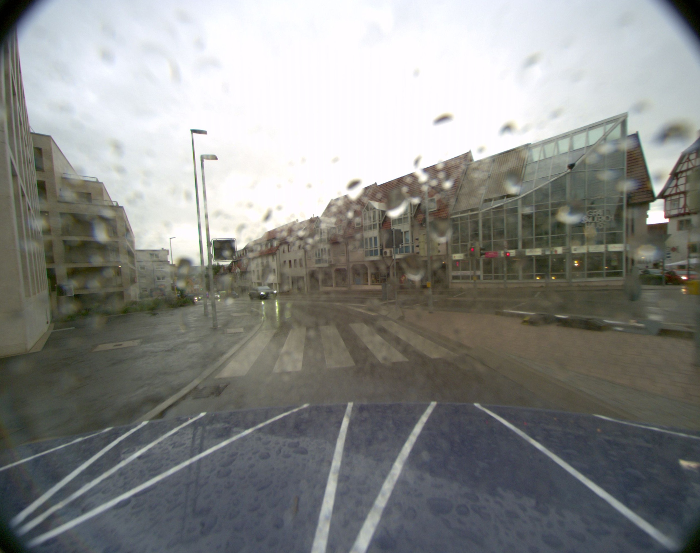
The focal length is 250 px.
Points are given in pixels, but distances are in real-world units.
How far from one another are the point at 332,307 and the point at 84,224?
34.3m

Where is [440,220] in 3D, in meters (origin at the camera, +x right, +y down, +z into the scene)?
(7.83, -5.15, 21.62)

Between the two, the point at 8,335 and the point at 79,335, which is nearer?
the point at 8,335

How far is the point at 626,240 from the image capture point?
63.1 feet

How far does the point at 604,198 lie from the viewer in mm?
16637

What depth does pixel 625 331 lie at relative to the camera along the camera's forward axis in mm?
5353

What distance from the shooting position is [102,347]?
695 cm

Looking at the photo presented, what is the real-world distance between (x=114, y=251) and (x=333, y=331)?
39.8 metres

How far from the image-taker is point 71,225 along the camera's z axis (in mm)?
27977

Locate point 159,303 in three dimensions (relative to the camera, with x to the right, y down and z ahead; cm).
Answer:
(-1727, 221, 2210)

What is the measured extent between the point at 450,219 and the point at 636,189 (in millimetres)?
13750

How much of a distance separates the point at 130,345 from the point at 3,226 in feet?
12.7

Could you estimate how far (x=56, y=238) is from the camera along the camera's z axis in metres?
25.4

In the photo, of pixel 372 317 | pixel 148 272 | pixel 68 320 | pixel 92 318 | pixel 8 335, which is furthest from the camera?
pixel 148 272

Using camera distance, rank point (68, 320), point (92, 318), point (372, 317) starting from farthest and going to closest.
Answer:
point (92, 318) → point (68, 320) → point (372, 317)

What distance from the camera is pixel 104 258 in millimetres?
29728

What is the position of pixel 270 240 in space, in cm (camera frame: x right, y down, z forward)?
(-1676, -799, 5068)

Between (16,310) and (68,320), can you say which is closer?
(16,310)

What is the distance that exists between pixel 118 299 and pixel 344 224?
29.7m

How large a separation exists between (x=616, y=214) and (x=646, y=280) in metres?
8.55

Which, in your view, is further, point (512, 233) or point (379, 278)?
point (379, 278)

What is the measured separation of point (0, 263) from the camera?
5.73 metres

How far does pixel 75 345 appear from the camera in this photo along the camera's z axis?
7641 mm
